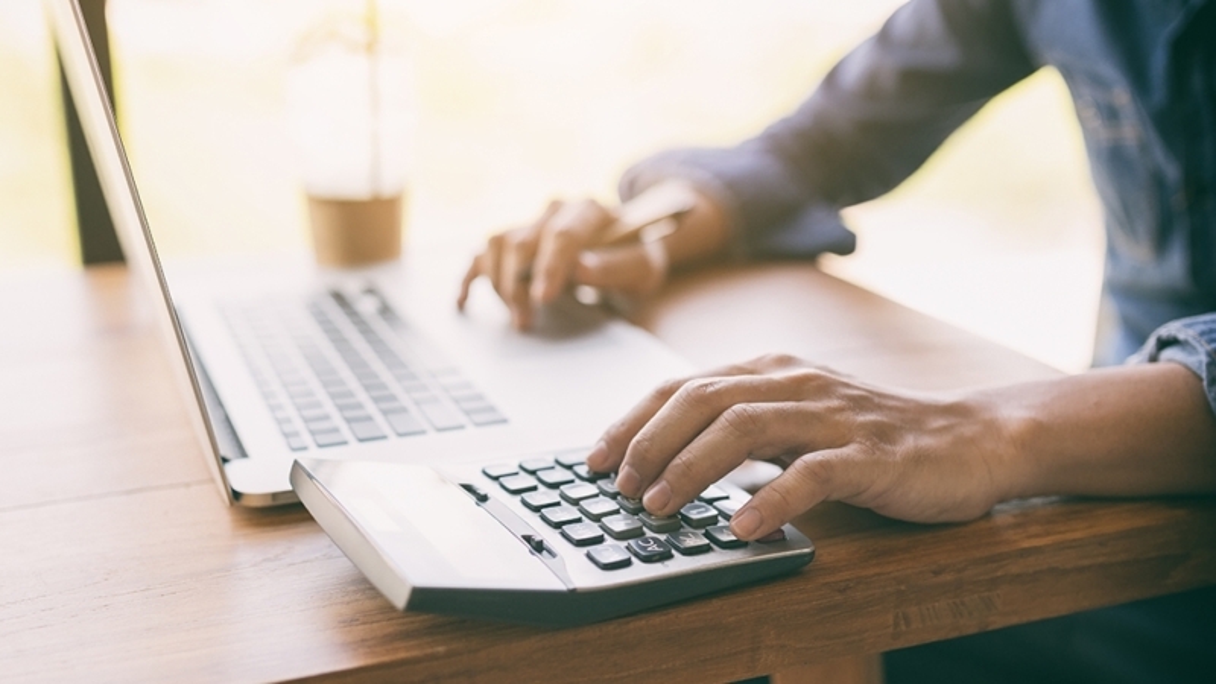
> Tell me the distance from the viewpoint to the calculator.
1. 0.308 metres 2. 0.555 metres 3. 0.171 metres
2
> What distance separates pixel (1159,576) from the camera?
1. 0.161 metres 2. 0.618 metres 3. 0.315 metres 4. 1.209 metres
2
> Can you tell how far pixel (1026,525) is from the camera?
1. 1.739 metres 2. 0.614 metres 3. 1.034 metres
2
> Give me the range from the camera to pixel (710,423).
1. 0.609 metres 2. 1.094 metres 3. 1.965 metres 4. 0.339 metres
1
> At what distance from the camera does pixel (835,452) appear?
1. 0.598 metres 2. 1.224 metres
1
